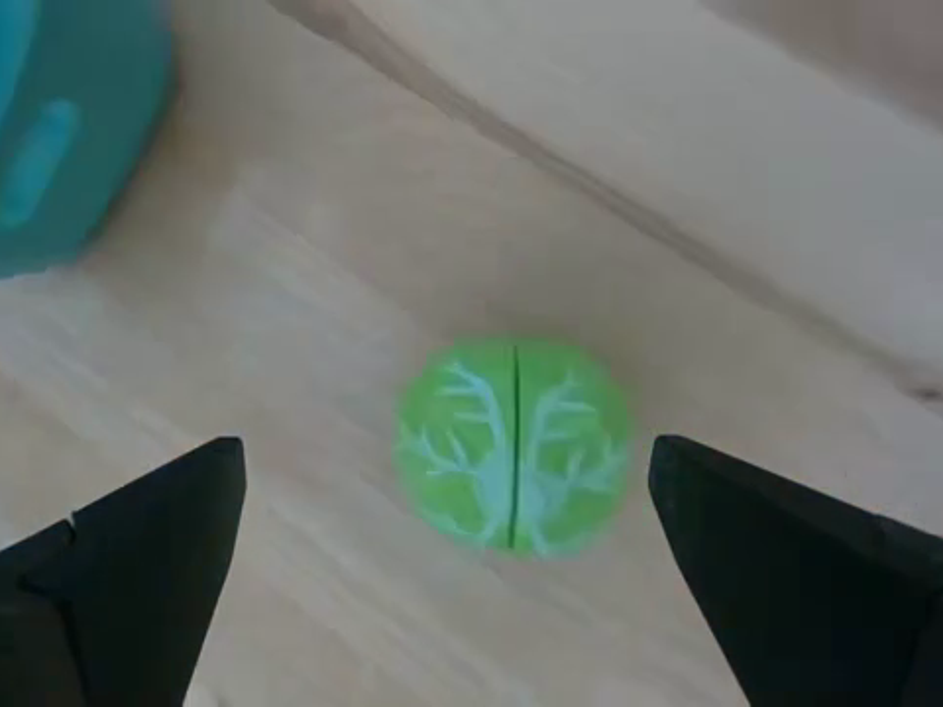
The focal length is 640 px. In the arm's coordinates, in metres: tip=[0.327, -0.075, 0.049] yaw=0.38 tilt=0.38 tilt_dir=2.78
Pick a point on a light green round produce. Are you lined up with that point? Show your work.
Light green round produce: at (515, 421)
Going straight down, the gripper lands at: (465, 456)
Gap right in the picture ≈ 0.009 m
Gap up in the picture ≈ 0.007 m
Picture right, in the arm's axes = (cos(yaw), sin(yaw)) = (cos(0.38), sin(0.38)) = (0.929, 0.371)
Picture up, in the arm's axes = (-sin(yaw), cos(yaw)) = (-0.371, 0.929)
Move = gap right × picture right + gap up × picture up = 0.009 × (0.929, 0.371) + 0.007 × (-0.371, 0.929) = (0.006, 0.010) m
Target = tip + move = (0.327, -0.075) + (0.006, 0.010) = (0.333, -0.065) m
Length of the move = √(0.006² + 0.010²) = 0.012 m
Lined up (within 0.02 m)? 0.012 < 0.02, so yes
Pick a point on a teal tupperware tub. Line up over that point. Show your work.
Teal tupperware tub: at (40, 89)
Going straight down, the gripper lands at: (465, 456)
Gap right in the picture ≈ -0.085 m
Gap up in the picture ≈ 0.071 m
Picture right, in the arm's axes = (cos(yaw), sin(yaw)) = (cos(0.38), sin(0.38)) = (0.929, 0.371)
Picture up, in the arm's axes = (-sin(yaw), cos(yaw)) = (-0.371, 0.929)
Move = gap right × picture right + gap up × picture up = -0.085 × (0.929, 0.371) + 0.071 × (-0.371, 0.929) = (-0.105, 0.034) m
Target = tip + move = (0.327, -0.075) + (-0.105, 0.034) = (0.222, -0.041) m
Length of the move = √((-0.105)² + 0.034²) = 0.110 m
Already lined up (within 0.02 m)? 0.110 ≥ 0.02, so no
